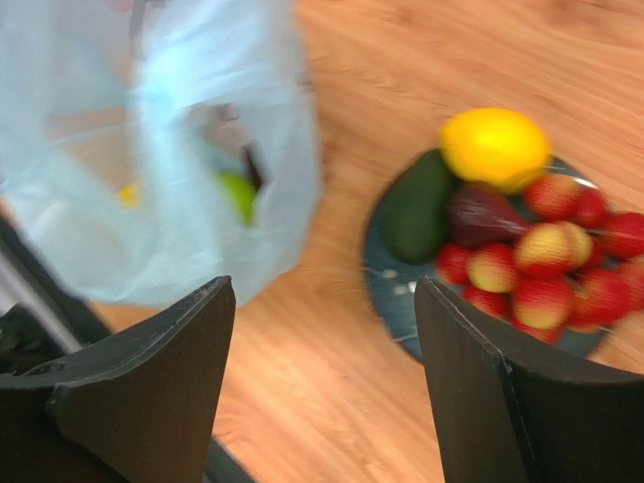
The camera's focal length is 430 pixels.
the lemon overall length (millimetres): 88
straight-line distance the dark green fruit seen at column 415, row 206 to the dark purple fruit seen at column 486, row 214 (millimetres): 56
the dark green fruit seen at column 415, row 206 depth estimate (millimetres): 349
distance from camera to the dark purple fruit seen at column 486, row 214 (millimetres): 315
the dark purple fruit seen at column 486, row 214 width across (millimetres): 46
